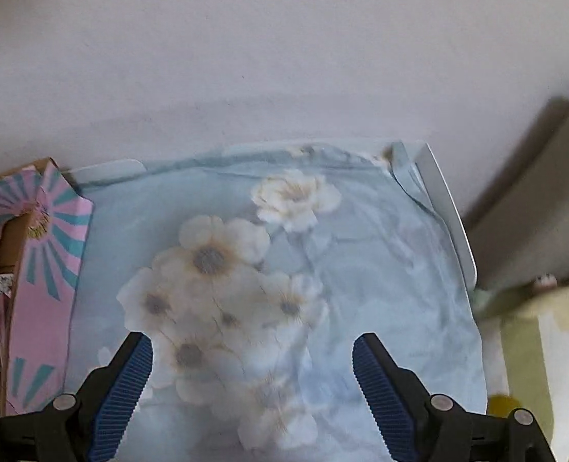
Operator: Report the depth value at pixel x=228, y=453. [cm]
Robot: about 23.5 cm
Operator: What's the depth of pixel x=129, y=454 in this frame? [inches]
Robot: about 8.8 in
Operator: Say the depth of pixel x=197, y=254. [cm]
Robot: about 33.3 cm
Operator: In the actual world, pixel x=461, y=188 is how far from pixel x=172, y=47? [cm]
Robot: about 45.9 cm
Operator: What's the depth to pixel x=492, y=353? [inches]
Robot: about 16.1 in
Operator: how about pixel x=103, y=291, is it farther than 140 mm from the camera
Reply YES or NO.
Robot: YES
